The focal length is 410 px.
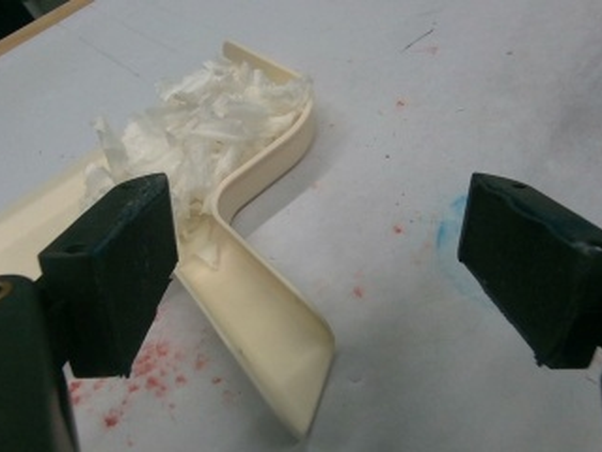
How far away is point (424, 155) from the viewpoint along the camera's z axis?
0.174 meters

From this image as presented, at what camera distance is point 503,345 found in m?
0.123

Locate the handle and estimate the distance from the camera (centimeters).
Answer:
(262, 313), 14.7 centimeters

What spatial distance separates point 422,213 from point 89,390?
13.8 cm

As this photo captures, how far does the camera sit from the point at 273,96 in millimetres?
179

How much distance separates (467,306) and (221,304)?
0.086 metres

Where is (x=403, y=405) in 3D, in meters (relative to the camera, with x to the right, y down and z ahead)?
(0.030, 0.053, 0.120)

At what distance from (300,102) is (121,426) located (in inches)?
5.53

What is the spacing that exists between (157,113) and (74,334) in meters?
0.136

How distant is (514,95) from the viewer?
18.4cm

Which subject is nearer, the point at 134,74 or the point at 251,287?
the point at 251,287

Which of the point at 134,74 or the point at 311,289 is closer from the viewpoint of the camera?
the point at 311,289

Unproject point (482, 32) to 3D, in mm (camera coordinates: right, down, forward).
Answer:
(96, -102, 215)

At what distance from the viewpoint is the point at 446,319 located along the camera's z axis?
13.2 centimetres

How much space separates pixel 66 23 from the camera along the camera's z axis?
343 millimetres

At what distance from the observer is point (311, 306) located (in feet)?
0.469

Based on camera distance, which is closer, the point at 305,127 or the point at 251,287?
the point at 251,287

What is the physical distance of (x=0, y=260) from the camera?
192 mm
